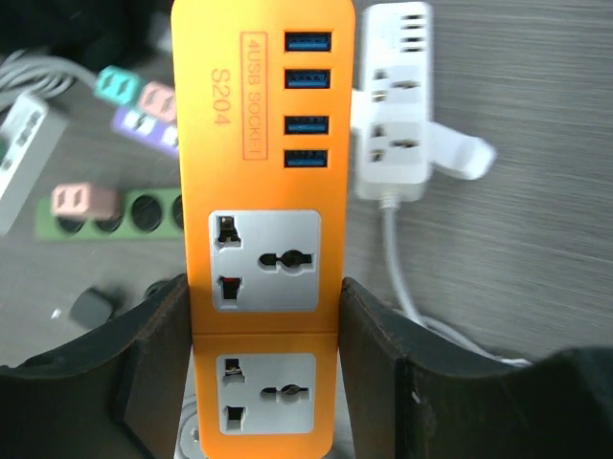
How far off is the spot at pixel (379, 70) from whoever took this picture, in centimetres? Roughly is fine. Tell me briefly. About 32 cm.
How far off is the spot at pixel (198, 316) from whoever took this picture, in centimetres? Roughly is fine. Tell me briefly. About 13 cm.
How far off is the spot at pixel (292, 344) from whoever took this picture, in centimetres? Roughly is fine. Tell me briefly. About 14 cm.
